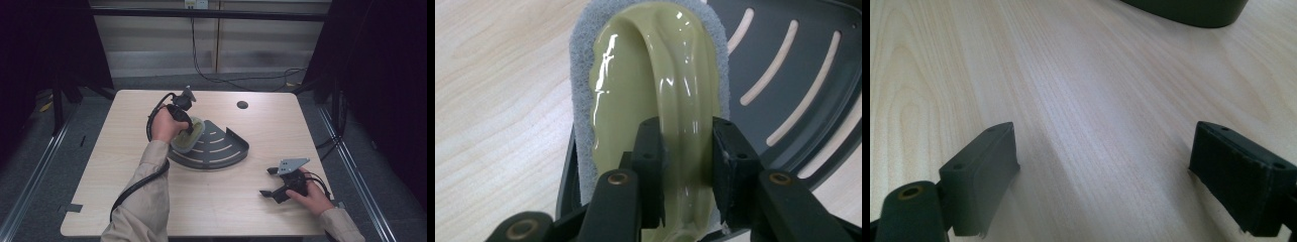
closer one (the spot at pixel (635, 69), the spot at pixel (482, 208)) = the spot at pixel (635, 69)
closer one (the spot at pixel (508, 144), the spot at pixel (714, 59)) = the spot at pixel (714, 59)
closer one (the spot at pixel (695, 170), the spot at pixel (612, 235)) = the spot at pixel (612, 235)
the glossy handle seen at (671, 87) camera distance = 89 millimeters
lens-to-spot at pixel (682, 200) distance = 92 millimeters
